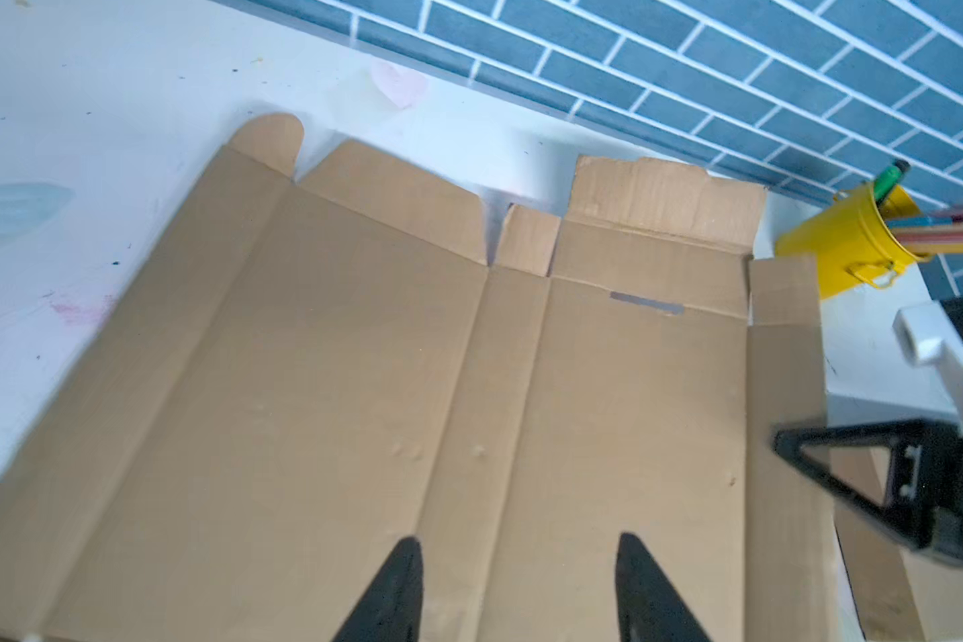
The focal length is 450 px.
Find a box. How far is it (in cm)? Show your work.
Position in the image: (328, 389)
Opposite edges: (62, 387), (823, 387)
Size in pixels = 823 − 62 = 761 px
Physical size ≈ 48.8 cm
Distance from the camera = focal length × physical size / size in pixels = 450 × 48.8 / 761 = 28.9 cm
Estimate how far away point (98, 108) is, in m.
0.317
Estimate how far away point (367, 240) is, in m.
0.355
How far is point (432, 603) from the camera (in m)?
0.271
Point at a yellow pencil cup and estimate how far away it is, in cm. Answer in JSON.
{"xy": [847, 236], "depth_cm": 48.5}
